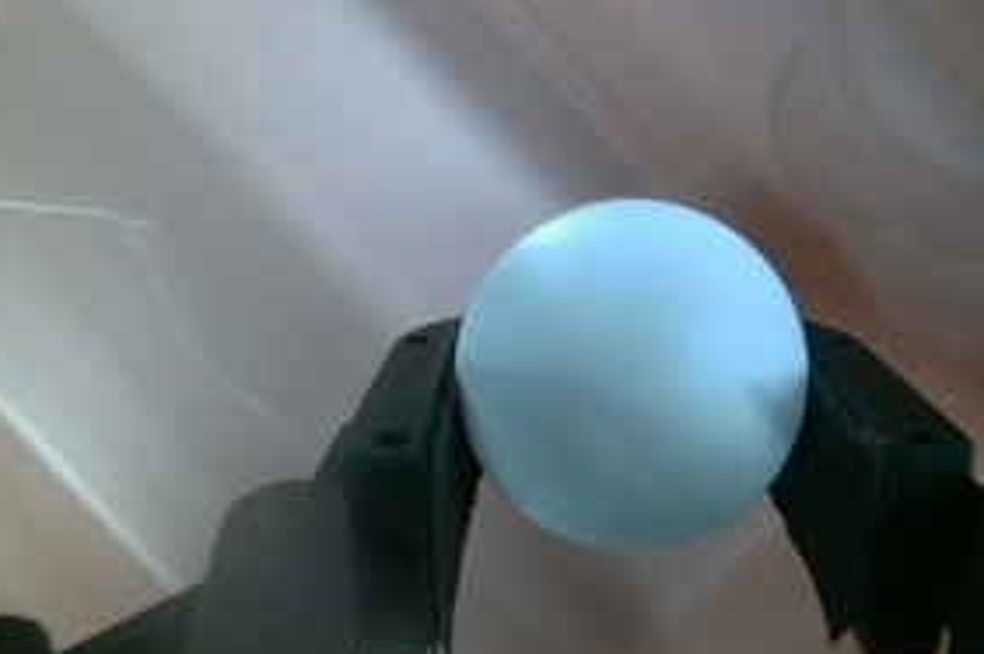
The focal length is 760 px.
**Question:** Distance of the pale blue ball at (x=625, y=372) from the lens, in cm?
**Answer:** Approximately 8.1 cm.

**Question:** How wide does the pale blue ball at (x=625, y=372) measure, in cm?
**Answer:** I'd say 3.8 cm.

